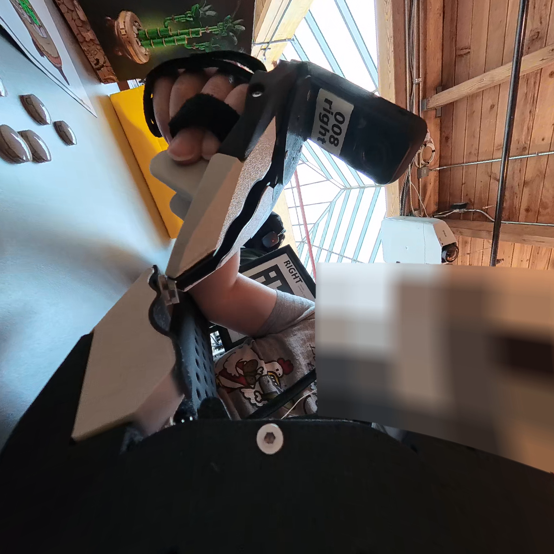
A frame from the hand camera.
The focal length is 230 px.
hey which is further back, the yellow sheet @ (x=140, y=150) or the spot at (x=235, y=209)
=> the yellow sheet @ (x=140, y=150)
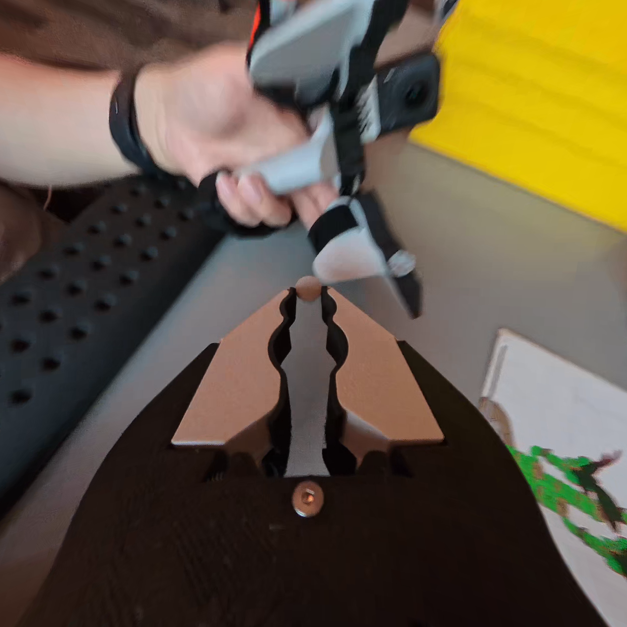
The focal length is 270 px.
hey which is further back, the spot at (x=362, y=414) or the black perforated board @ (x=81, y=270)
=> the black perforated board @ (x=81, y=270)
